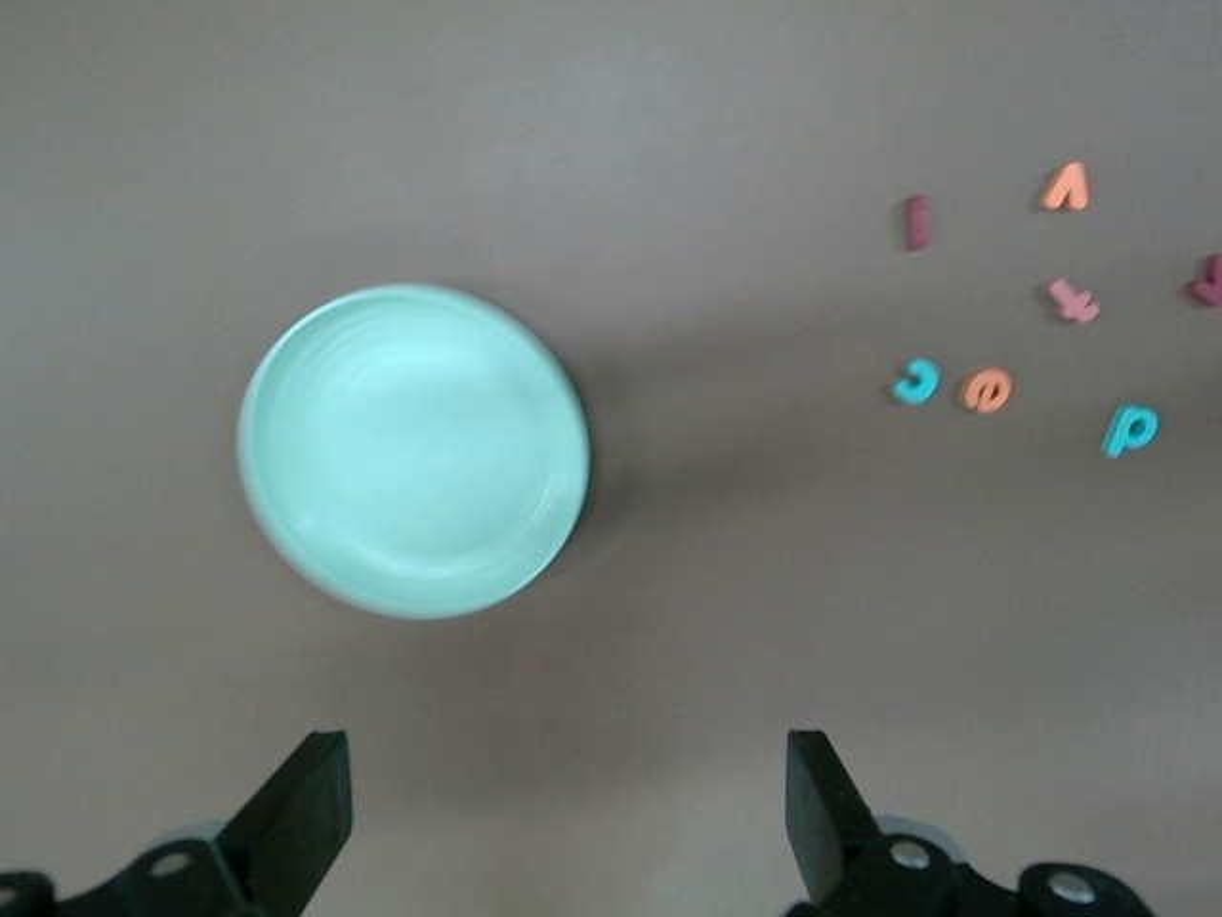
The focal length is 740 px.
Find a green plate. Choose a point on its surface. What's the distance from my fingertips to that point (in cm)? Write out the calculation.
Where the fingertips would meet: pixel (570, 746), depth ≈ 16.4 cm
Green plate: pixel (413, 440), depth ≈ 44.3 cm
Forward = object depth − fingertip depth = 44.3 − 16.4 = 27.9 cm
Right of the fingertips ≈ -11.2 cm
Down from the fingertips ≈ -7.8 cm
Straight-line distance = √(forward² + right² + down²) = √(27.9² + (-11.2)² + (-7.8)²) = 31.1 cm
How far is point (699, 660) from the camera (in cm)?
49.7
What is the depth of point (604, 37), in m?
0.39
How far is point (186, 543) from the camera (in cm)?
46.4
